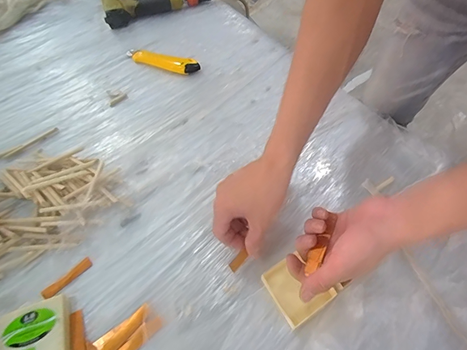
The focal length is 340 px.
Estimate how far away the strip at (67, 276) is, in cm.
44.3
